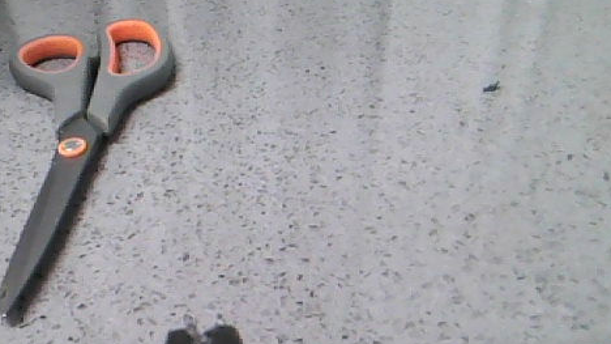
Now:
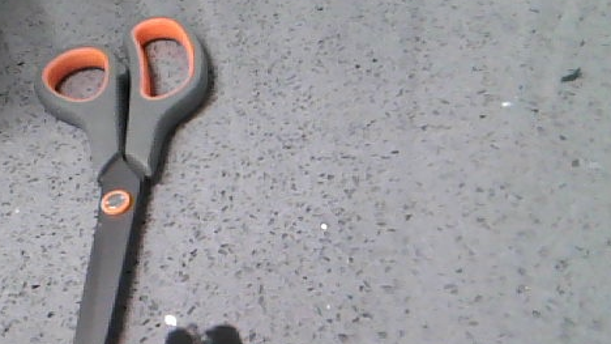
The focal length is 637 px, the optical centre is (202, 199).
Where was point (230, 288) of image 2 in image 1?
[170, 221]
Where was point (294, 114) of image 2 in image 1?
[246, 101]
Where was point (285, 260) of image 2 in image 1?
[224, 204]
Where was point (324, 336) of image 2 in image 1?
[252, 260]
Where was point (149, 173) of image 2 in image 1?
[107, 130]
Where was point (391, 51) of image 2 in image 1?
[337, 63]
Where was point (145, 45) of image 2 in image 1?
[117, 43]
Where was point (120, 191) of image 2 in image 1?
[78, 138]
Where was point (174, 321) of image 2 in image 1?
[113, 244]
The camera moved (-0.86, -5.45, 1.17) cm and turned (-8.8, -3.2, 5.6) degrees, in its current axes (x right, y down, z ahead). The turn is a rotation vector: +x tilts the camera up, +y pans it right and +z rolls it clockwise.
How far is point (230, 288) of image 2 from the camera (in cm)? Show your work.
Match in image 1: (170, 221)
Lens distortion: small
Corrected for the turn = (170, 221) rotated by (8.8, 3.2, -5.6) degrees = (203, 124)
Shift in y = 124 - 288 = -164 px
Pixels from centre = 124 - 199 = -75 px
Depth = (focal length * move down - pixels from centre * move ahead) / shift = (637 * (-5.45) - (-75) * 1.17) / (-164) = (-3471.65 - (-87.75)) / (-164) = -3383.9 / (-164) = 20.6 cm
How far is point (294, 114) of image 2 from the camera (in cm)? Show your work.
Match in image 1: (246, 101)
Lens distortion: small
Corrected for the turn = (246, 101) rotated by (8.8, 3.2, -5.6) degrees = (269, -9)
Shift in y = -9 - 114 = -123 px
Pixels from centre = -9 - 199 = -208 px
Depth = (focal length * move down - pixels from centre * move ahead) / shift = (637 * (-5.45) - (-208) * 1.17) / (-123) = (-3471.65 - (-243.36)) / (-123) = -3228.29 / (-123) = 26.2 cm
